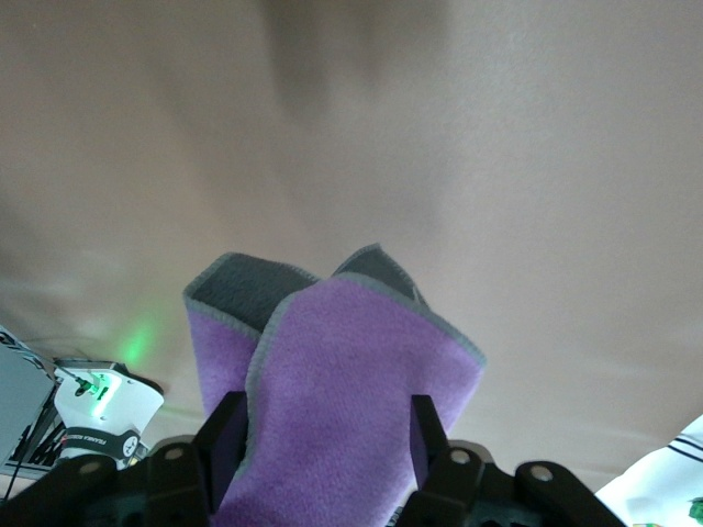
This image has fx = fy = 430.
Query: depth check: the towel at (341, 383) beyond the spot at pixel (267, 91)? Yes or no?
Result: no
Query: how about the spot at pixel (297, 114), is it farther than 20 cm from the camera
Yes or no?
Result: yes
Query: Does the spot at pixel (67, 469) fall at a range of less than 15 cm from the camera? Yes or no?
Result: yes
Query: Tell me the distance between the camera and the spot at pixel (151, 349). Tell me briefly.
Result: Depth: 72.0 cm.
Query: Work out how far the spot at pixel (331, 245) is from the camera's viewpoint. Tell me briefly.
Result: Estimated at 46.1 cm.
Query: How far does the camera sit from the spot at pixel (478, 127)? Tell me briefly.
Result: It's roughly 33.7 cm from the lens.
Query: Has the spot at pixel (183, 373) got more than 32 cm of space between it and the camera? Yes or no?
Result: yes
